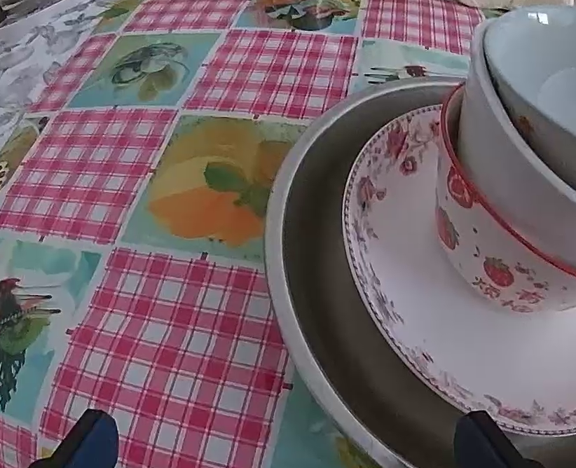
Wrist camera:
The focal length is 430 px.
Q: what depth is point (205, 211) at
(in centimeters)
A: 26 cm
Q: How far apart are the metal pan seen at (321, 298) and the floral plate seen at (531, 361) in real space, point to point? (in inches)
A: 4 in
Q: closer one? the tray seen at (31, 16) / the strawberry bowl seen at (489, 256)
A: the strawberry bowl
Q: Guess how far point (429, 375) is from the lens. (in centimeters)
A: 15 cm
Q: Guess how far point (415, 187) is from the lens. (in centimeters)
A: 22 cm
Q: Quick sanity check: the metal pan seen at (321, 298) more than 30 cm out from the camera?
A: no
